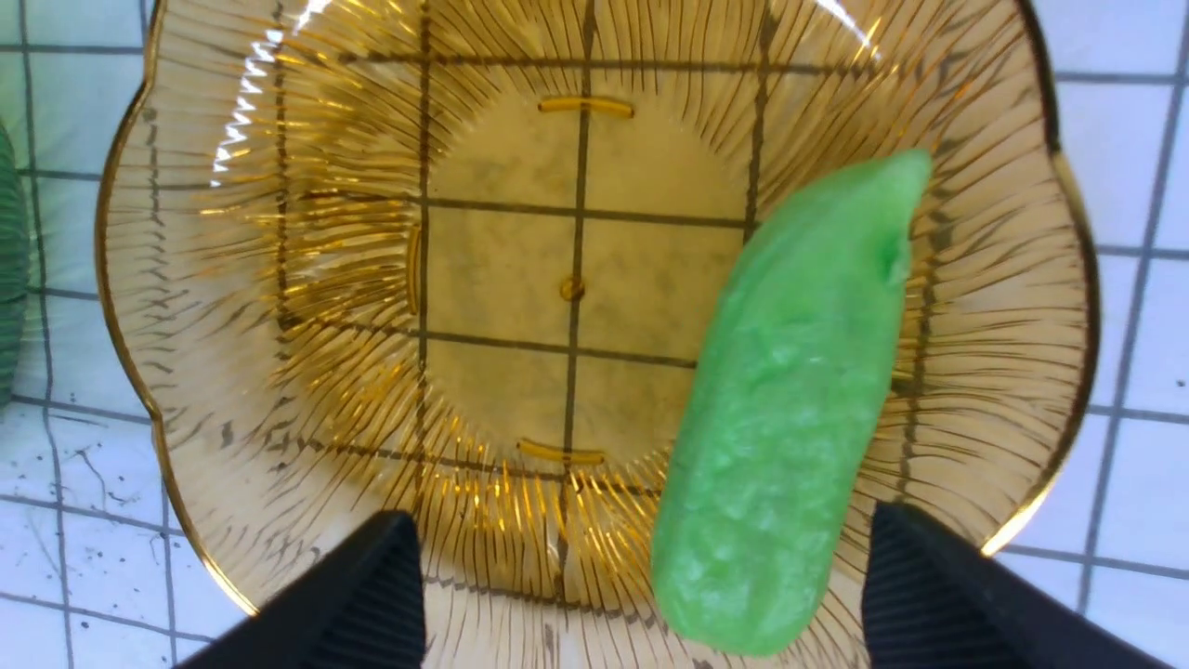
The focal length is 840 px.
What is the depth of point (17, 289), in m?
0.28
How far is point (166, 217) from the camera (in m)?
0.24
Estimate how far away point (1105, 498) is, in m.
0.21
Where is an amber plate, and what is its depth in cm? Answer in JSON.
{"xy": [443, 189], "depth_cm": 24.4}
